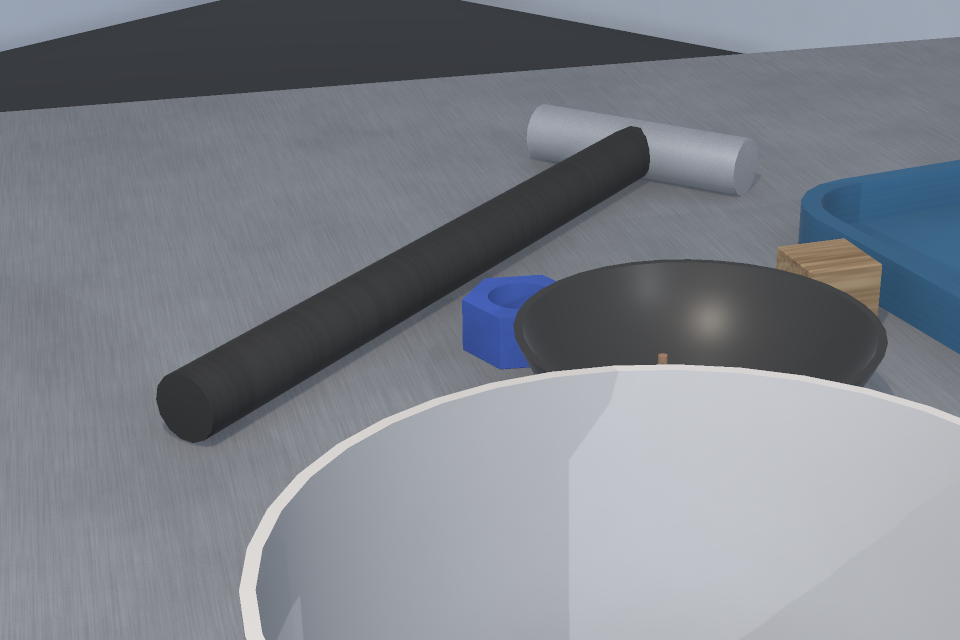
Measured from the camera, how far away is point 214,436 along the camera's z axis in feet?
1.863

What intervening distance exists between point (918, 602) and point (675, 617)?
61 mm

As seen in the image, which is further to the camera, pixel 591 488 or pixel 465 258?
pixel 465 258

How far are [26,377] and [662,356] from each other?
0.901 ft

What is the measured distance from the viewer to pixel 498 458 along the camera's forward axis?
38.9 centimetres

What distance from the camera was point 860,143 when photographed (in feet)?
2.800

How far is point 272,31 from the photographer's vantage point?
3.693 m

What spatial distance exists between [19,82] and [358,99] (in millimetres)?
2566

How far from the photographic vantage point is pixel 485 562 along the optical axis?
1.302ft

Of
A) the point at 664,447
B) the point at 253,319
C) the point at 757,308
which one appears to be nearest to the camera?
the point at 664,447

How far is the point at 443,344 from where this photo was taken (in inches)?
24.97

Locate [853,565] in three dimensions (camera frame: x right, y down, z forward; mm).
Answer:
(87, 57, 393)

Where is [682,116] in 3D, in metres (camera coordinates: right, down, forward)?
(0.108, -0.108, 0.900)

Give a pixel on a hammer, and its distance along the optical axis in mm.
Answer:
(449,258), 660 mm

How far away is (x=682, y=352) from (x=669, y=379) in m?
0.216

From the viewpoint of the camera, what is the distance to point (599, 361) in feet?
1.948

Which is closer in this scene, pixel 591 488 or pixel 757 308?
pixel 591 488

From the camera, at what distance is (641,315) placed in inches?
23.94
